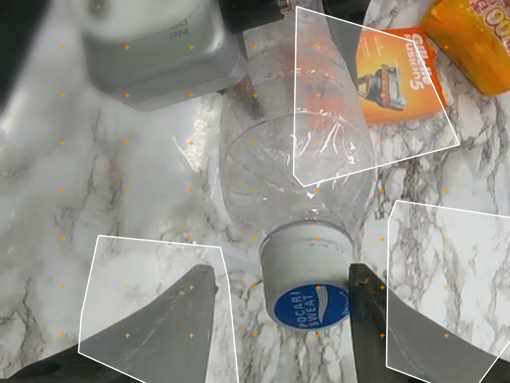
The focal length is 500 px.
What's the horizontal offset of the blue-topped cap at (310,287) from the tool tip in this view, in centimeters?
right by 0.9 cm

